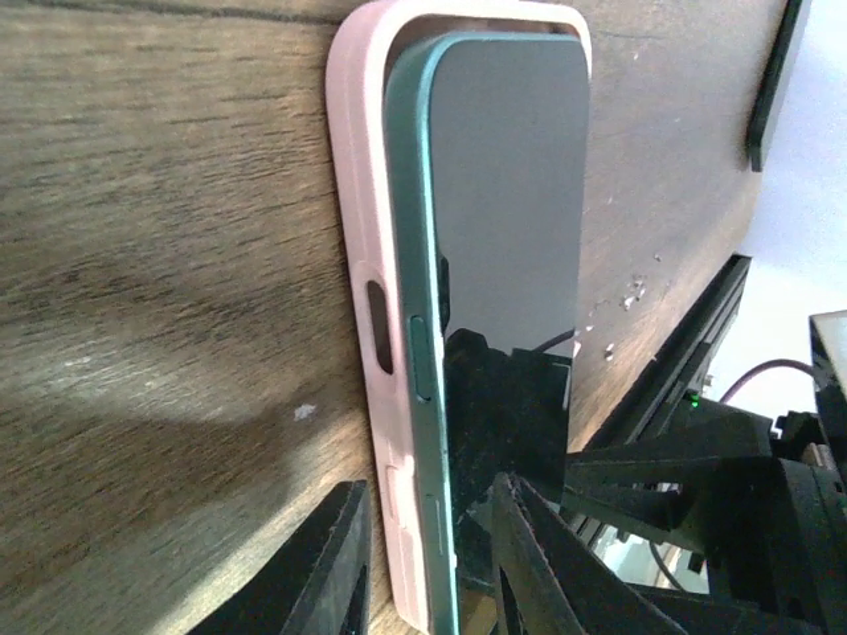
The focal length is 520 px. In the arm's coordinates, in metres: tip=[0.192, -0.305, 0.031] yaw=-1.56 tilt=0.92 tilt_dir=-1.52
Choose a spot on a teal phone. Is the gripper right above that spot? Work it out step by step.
Teal phone: pixel (486, 109)
Going straight down, the gripper lands at: (341, 461)
Offset right in the picture: about 0.022 m
Offset up in the picture: about 0.068 m
Picture right, in the arm's axes = (cos(yaw), sin(yaw)) = (cos(-1.56), sin(-1.56)) = (0.011, -1.000)
Picture up, in the arm's axes = (-sin(yaw), cos(yaw)) = (1.000, 0.011)
Move = offset right * picture right + offset up * picture up = 0.022 * (0.011, -1.000) + 0.068 * (1.000, 0.011) = (0.068, -0.021) m
Target = tip + move = (0.192, -0.305) + (0.068, -0.021) = (0.260, -0.326) m
Length of the move = sqrt(0.068^2 + (-0.021)^2) = 0.071 m
Lined up (within 0.02 m)? 0.071 >= 0.02, so no
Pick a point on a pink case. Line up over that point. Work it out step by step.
Pink case: pixel (365, 36)
Going straight down, the gripper lands at: (341, 461)
Offset right in the picture: about 0.002 m
Offset up in the picture: about 0.078 m
Picture right, in the arm's axes = (cos(yaw), sin(yaw)) = (cos(-1.56), sin(-1.56)) = (0.011, -1.000)
Picture up, in the arm's axes = (-sin(yaw), cos(yaw)) = (1.000, 0.011)
Move = offset right * picture right + offset up * picture up = 0.002 * (0.011, -1.000) + 0.078 * (1.000, 0.011) = (0.078, -0.001) m
Target = tip + move = (0.192, -0.305) + (0.078, -0.001) = (0.270, -0.306) m
Length of the move = sqrt(0.078^2 + (-0.001)^2) = 0.078 m
Lined up to begin with (within 0.02 m)? 0.078 >= 0.02, so no
